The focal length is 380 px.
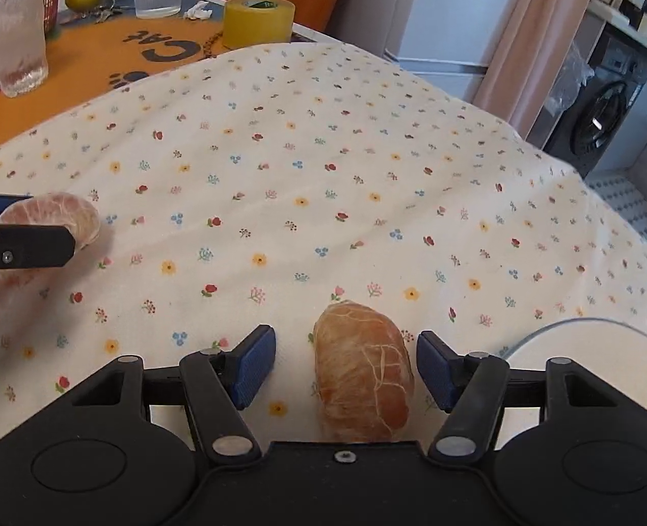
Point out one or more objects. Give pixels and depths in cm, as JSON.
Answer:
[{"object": "darker orange peeled segment", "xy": [362, 373], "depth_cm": 14.9}, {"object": "washing machine", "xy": [599, 113], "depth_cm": 123.4}, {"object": "white round plate", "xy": [640, 368], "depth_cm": 14.8}]

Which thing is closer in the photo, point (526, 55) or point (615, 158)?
point (526, 55)

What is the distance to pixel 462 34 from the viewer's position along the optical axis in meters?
0.79

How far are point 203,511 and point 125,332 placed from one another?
13.8 cm

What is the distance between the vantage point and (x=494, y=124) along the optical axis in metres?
0.34

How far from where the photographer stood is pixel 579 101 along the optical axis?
1124 millimetres

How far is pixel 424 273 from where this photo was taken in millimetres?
198

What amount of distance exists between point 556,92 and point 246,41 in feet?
3.83

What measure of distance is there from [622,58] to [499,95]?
2.478ft

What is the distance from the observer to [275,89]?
0.31 metres

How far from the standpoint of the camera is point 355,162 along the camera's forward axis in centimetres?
25.8

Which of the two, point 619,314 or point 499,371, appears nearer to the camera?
point 499,371

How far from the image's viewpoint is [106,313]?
0.16 meters

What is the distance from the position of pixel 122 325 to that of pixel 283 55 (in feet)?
0.98

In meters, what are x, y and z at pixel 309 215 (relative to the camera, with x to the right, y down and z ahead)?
(-0.008, -0.028, 0.221)

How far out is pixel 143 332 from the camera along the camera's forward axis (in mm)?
161

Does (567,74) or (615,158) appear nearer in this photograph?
(567,74)

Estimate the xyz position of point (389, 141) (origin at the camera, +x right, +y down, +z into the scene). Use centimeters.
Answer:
(5.1, -9.4, 28.2)
